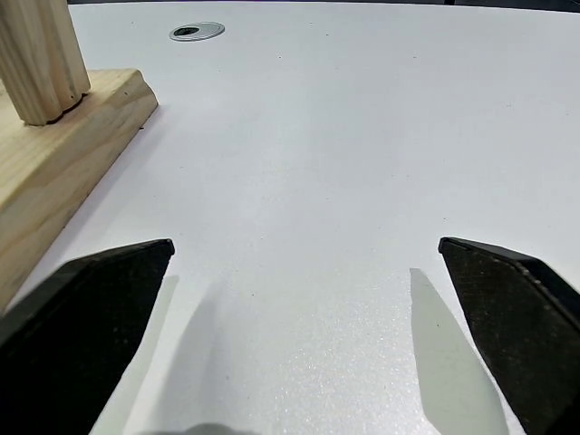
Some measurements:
> How do the spot at (201, 70) and the seat board at (63, 150) compare, which is closer to the camera?
seat board at (63, 150)
> For this image, determine the depth of the spot at (224, 70). Answer in cm. Number only.
23.4
> If I'm looking through this camera, how far away is the spot at (406, 362)? Answer in cm. Number only.
9.1
> Tell me the distance from the camera to the spot at (37, 241). Answer in cm. Number only.
12.3
> Tell me by how much the spot at (398, 158) is farther from the camera than the spot at (355, 240). Answer in cm. Number only.
3.2
> Where along the depth axis is the spot at (62, 172), counting from the camera? Answer in cm. Number only.
13.6
